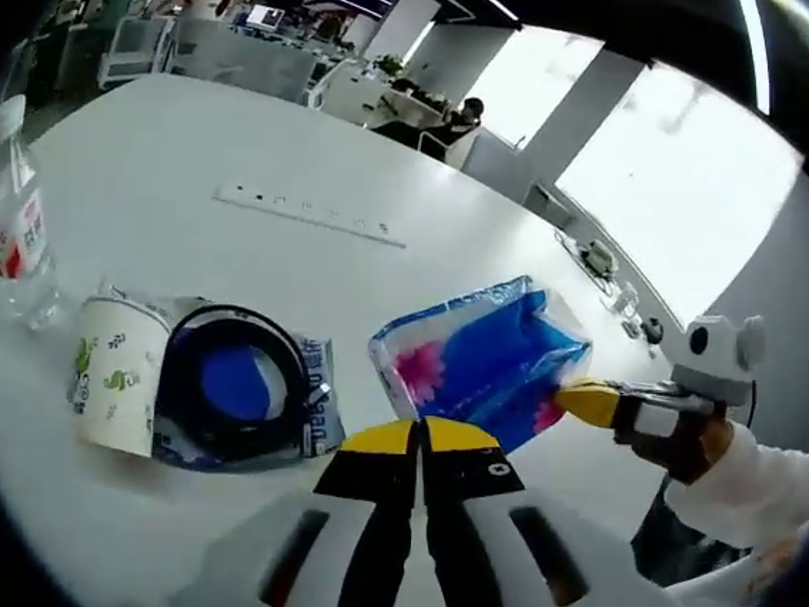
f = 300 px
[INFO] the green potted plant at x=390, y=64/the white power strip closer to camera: The white power strip
